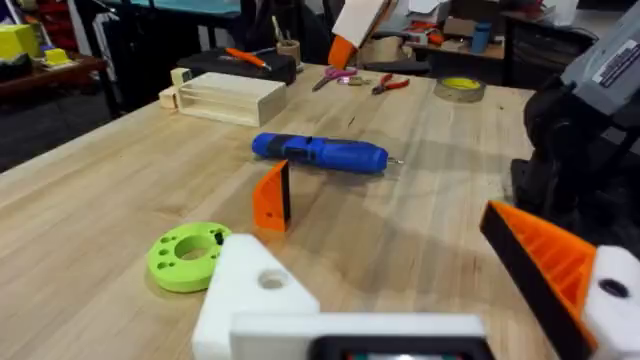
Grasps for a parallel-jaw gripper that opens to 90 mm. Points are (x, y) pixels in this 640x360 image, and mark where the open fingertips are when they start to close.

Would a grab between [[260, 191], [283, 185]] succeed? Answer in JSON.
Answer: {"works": false, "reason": "too_narrow"}

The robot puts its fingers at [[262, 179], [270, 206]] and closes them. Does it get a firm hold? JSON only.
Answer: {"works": true}

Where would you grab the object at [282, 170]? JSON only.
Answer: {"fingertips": [[238, 197], [302, 179]]}

